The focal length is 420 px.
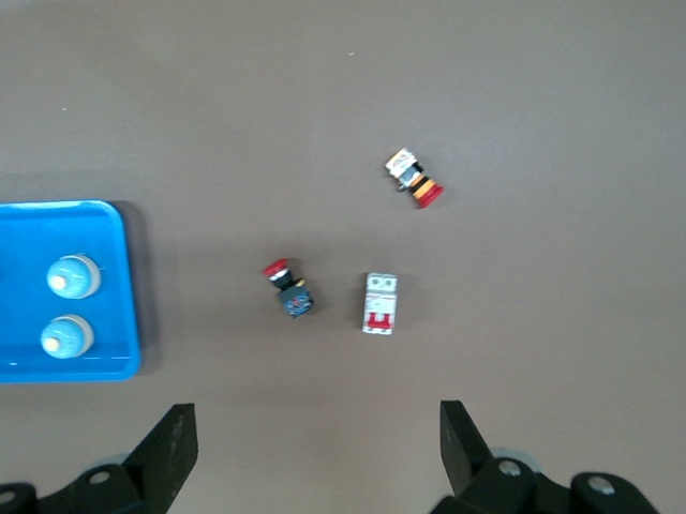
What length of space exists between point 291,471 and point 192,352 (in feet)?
0.783

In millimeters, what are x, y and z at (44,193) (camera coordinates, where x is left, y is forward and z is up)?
(431, 588, 94)

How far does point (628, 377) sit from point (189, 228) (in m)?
0.652

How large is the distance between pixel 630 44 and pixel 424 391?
52.4cm

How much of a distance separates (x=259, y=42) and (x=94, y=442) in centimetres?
65.3

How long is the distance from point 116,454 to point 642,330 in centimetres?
80.7

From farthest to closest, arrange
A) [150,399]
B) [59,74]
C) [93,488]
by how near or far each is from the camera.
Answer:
1. [150,399]
2. [59,74]
3. [93,488]

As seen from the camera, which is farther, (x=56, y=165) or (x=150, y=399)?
(x=150, y=399)

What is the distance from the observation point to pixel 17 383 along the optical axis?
643 mm

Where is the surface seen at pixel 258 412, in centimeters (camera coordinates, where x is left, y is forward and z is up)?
(13.1, 62.4, -23.3)

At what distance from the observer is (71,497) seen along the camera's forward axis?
98mm

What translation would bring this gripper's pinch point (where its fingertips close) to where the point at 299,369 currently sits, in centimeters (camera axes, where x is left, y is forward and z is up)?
(5.6, 44.4, -10.4)

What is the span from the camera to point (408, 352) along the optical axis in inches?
23.36

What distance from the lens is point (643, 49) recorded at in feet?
1.667

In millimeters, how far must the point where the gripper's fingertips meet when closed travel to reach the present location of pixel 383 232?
420

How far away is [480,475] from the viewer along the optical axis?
104mm

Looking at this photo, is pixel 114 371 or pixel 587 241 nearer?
pixel 587 241

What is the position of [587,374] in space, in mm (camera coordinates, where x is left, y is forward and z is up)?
(-342, 580, -163)

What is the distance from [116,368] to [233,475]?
9.60 inches

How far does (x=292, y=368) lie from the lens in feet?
1.995

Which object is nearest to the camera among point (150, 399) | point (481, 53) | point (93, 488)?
point (93, 488)

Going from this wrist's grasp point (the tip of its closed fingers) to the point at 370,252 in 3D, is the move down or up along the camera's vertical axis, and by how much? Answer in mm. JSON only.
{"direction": "up", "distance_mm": 69}

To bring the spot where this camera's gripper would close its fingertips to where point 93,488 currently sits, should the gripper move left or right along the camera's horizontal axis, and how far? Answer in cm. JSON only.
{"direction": "left", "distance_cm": 5.0}

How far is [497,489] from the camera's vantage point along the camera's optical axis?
96 mm

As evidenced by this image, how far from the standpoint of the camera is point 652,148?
0.526m

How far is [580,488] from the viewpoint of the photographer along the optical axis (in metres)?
0.095

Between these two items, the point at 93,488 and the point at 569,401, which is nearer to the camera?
the point at 93,488
